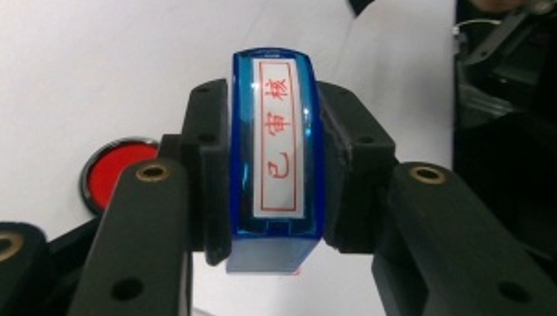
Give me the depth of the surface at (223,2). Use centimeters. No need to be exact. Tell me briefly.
42 centimeters or so.
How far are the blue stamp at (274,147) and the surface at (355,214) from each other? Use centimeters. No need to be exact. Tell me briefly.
Around 2 centimeters.
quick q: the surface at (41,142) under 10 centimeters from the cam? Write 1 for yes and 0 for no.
0
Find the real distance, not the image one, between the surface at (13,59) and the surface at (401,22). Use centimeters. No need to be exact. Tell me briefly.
About 38 centimeters.
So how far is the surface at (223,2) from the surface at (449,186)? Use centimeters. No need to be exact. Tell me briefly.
~39 centimeters
